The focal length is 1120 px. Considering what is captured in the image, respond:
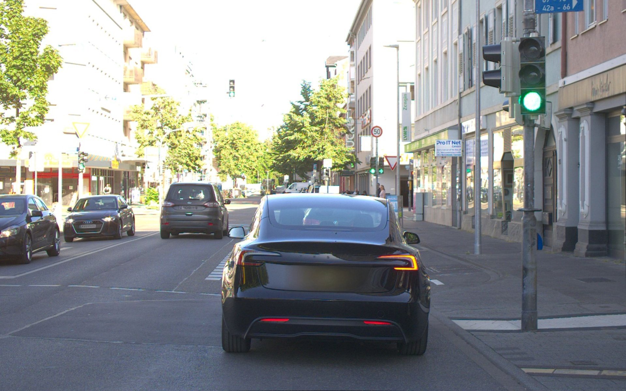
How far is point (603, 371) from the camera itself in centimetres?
940

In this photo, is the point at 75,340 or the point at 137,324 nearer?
the point at 75,340

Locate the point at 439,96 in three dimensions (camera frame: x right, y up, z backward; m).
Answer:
(5.77, 4.20, -49.87)

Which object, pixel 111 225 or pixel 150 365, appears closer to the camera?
pixel 150 365

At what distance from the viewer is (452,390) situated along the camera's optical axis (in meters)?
8.66

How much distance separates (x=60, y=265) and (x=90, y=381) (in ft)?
46.7

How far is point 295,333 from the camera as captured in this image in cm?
890

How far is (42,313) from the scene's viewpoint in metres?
13.6

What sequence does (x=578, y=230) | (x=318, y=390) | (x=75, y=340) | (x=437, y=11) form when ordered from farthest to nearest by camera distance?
1. (x=437, y=11)
2. (x=578, y=230)
3. (x=75, y=340)
4. (x=318, y=390)

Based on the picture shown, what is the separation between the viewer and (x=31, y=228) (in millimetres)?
22651

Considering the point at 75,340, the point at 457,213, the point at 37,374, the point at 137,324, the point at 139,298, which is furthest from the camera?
the point at 457,213

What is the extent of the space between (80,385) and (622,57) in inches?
632

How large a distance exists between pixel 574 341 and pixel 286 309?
149 inches

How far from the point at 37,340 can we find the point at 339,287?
3.86 meters

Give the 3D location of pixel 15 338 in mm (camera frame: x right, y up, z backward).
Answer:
(-3012, -1490, -11400)

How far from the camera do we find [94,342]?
10974 millimetres

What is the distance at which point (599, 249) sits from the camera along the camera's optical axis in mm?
23336

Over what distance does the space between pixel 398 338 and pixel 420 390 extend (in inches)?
19.9

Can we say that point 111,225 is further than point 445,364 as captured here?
Yes

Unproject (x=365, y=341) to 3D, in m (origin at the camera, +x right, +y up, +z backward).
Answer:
(0.43, -1.19, -8.89)

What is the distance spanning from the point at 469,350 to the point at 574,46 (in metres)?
16.1

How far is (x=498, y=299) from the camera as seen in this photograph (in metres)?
15.6

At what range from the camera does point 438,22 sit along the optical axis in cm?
5174
